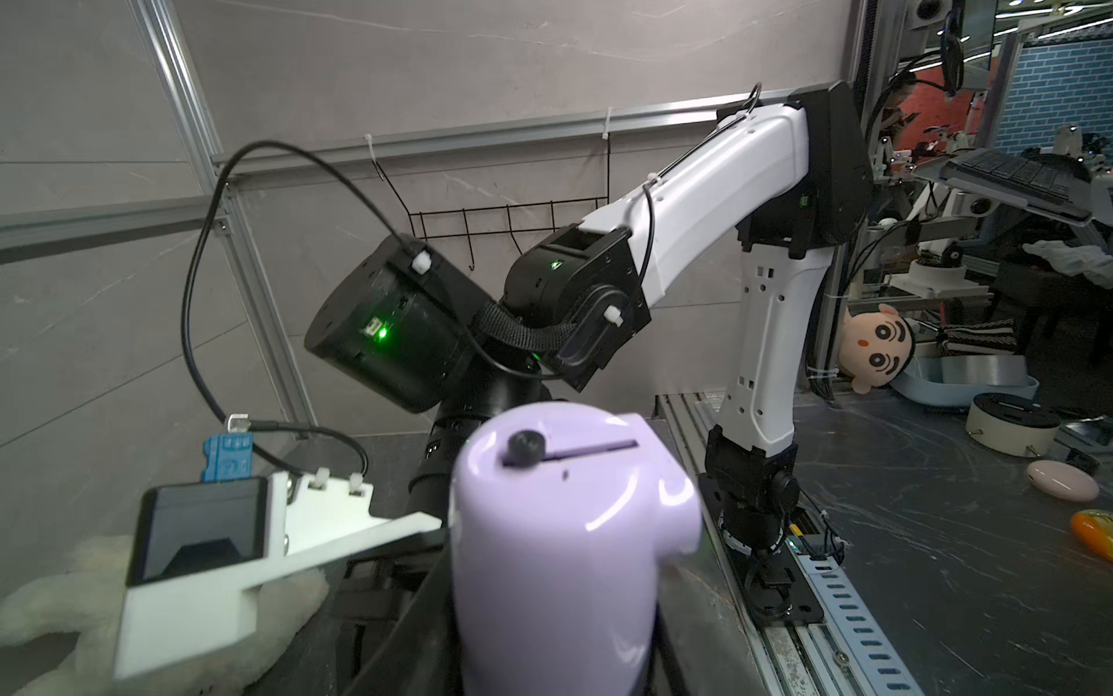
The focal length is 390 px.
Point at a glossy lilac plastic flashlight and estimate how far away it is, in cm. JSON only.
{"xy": [559, 541], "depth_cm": 6.0}
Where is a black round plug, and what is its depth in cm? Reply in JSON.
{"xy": [523, 448], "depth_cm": 7.0}
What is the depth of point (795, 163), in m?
0.303
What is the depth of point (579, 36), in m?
0.597
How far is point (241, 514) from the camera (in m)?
0.133
